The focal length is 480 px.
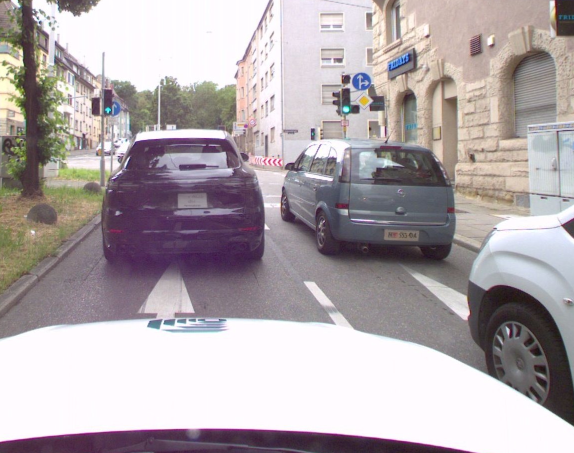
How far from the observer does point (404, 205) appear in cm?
663

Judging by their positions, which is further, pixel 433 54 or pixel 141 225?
pixel 433 54

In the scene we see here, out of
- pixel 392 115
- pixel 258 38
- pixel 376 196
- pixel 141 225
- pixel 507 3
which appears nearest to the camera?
pixel 141 225

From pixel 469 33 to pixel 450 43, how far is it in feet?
2.72

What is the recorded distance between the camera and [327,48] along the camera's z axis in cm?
3602

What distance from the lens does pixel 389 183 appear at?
6541mm

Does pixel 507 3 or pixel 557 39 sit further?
pixel 507 3

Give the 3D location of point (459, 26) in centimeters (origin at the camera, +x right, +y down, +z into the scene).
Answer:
(428, -506, 1281)

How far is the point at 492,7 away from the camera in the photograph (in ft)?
37.6

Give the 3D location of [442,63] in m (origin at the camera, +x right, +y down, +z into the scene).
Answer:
(4.09, -4.38, 13.70)

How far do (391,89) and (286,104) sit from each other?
19.8 m

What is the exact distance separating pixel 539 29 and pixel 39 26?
32.8 feet

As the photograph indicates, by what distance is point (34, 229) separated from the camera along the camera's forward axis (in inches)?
267

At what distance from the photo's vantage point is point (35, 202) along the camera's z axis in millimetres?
8986

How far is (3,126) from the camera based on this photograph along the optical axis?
41046 millimetres

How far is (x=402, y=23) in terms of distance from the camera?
15765 millimetres

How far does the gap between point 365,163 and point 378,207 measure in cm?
56

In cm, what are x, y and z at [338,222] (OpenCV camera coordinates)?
(60, -8, 659)

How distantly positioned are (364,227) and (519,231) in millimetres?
3386

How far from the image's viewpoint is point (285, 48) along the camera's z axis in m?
35.5

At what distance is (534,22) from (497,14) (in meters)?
1.24

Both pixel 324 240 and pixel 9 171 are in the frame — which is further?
pixel 9 171

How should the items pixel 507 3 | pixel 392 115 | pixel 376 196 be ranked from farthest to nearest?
pixel 392 115 > pixel 507 3 > pixel 376 196
